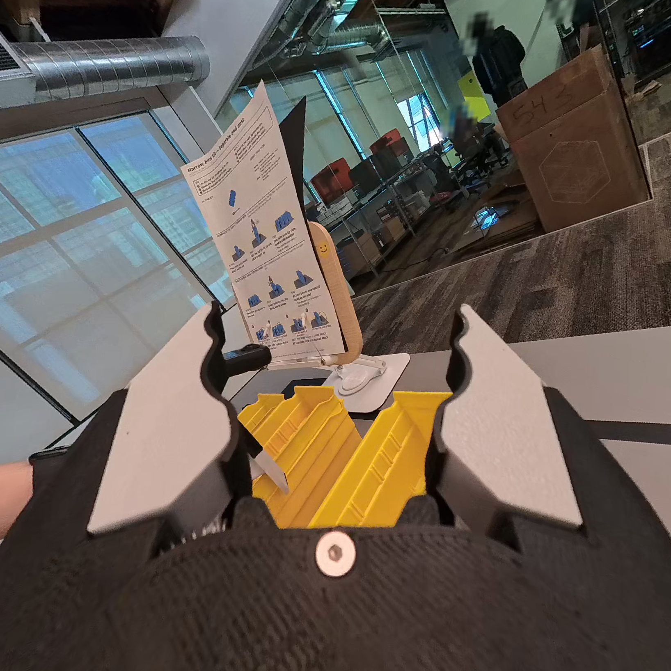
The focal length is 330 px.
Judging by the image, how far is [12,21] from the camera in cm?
220.2

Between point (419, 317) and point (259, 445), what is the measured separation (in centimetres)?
228.5

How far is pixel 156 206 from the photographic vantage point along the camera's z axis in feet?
10.622

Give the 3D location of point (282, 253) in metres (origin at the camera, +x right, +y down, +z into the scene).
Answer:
(-0.090, -0.145, 0.566)

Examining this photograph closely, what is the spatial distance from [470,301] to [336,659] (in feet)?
8.011

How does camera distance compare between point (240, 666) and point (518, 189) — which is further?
point (518, 189)

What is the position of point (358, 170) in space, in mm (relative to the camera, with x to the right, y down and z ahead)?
(305, -2216, 4314)

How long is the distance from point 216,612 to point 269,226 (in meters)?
0.584

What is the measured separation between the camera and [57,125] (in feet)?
8.964

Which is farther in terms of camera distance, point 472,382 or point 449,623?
point 472,382

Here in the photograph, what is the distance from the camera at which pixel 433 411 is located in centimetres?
40.6

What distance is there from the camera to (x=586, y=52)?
1.744m

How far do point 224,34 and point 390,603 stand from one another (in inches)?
149.74

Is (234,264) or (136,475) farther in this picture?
(234,264)

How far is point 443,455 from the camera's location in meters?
0.071

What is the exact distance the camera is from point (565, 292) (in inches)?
68.88

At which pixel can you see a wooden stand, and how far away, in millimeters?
[337, 292], 509 millimeters

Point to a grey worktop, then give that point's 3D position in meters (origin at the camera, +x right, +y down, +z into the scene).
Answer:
[629, 377], at (0.340, 0.047, 0.378)

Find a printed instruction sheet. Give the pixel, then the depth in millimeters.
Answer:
(262, 228), 587 millimeters

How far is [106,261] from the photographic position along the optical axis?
2912mm
